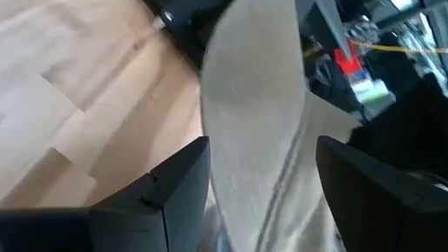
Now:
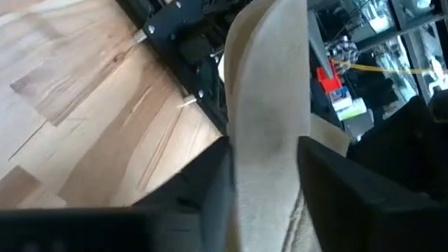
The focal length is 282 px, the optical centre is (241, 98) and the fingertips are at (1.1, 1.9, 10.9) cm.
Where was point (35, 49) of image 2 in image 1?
[61, 39]
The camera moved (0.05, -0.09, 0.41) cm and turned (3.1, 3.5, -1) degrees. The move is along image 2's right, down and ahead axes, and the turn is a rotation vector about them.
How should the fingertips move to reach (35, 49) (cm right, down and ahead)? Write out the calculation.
Same point in image 1: (61, 39)
Lens distortion: small
Corrected for the turn = (61, 39) rotated by (-3.1, -3.5, 1) degrees = (39, 49)
Parallax in x = 39 − 35 = 4 px, too small to triangulate
Estimated depth ≈ 23.6 cm
Right of the camera ≈ -17.6 cm
Down from the camera ≈ -4.1 cm
Offset = (right, down, depth) − fingertips = (-17.6, -4.1, 23.6) − (1.1, 1.9, 10.9) = (-18.7, -6.0, 12.7) cm
Is that point where the fingertips would close? no
